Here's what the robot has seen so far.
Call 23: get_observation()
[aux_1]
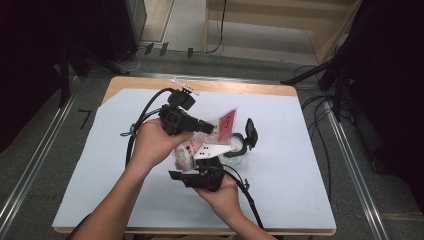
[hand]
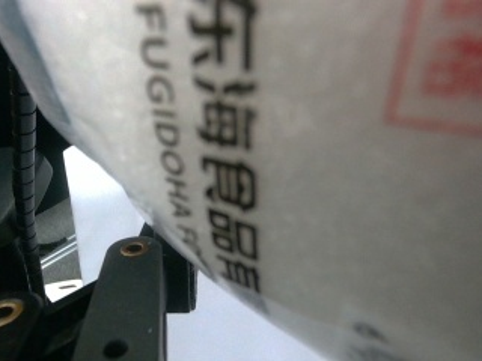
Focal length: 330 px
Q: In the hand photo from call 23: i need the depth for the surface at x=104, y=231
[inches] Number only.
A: 10.8
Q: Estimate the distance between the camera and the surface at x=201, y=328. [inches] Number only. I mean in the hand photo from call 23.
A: 7.6
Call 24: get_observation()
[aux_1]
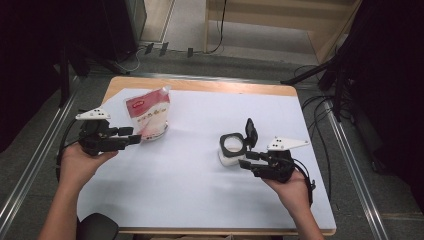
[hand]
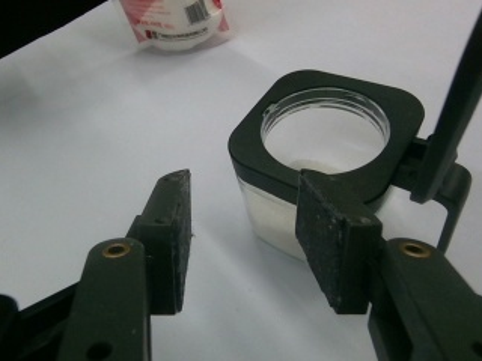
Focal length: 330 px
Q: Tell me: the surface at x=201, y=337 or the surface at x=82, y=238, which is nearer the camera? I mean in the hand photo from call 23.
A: surface at x=201, y=337
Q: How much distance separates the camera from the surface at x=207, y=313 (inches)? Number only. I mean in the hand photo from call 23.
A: 7.8
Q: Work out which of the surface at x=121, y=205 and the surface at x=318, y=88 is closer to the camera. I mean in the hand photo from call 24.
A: surface at x=318, y=88
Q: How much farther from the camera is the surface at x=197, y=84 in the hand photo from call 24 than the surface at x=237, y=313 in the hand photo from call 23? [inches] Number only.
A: 5.3
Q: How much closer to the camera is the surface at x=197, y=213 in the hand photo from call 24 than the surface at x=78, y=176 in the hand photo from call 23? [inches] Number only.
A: 4.1
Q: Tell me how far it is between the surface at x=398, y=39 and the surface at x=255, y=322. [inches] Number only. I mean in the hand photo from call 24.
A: 11.0
